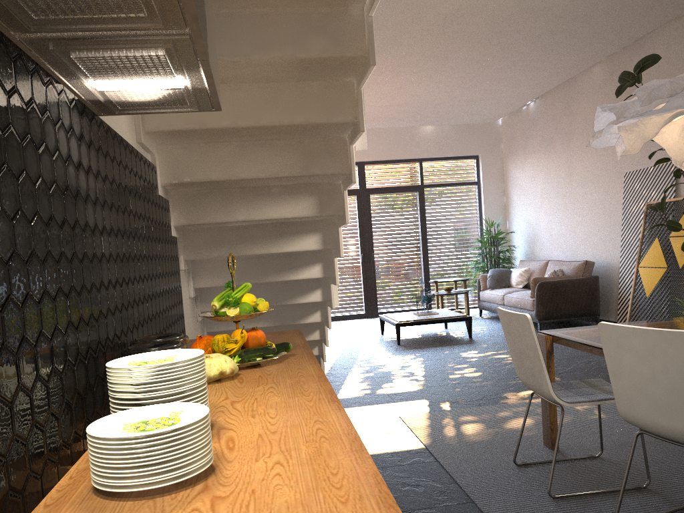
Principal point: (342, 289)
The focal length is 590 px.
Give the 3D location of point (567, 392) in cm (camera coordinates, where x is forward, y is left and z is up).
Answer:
(313, -119, -55)

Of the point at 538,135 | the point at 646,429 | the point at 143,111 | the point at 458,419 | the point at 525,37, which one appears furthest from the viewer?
the point at 538,135

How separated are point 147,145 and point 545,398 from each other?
2.24 m

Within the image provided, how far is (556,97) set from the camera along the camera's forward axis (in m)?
9.11

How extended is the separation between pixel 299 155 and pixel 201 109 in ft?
3.49

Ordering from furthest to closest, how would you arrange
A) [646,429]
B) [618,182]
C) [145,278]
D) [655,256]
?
[618,182]
[655,256]
[646,429]
[145,278]

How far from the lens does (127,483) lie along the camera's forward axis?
1.00 meters

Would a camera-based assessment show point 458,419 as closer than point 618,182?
Yes

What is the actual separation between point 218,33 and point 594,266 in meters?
7.57

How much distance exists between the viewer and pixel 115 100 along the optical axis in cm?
149

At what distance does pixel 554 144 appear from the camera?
9.26 metres

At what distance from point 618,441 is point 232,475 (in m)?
3.19

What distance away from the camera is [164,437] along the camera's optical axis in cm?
106

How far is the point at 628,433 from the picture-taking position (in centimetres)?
374

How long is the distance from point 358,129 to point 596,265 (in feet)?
22.8

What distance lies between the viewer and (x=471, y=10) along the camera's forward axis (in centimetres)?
548

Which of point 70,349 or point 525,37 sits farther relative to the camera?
point 525,37

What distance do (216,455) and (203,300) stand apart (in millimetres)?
2708

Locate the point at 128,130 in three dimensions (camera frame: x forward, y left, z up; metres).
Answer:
(2.15, 0.77, 0.58)

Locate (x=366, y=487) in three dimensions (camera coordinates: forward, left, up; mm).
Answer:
(995, -41, -333)

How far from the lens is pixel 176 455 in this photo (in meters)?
1.04

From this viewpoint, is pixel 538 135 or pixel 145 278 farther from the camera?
pixel 538 135

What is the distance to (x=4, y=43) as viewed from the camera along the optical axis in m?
1.05
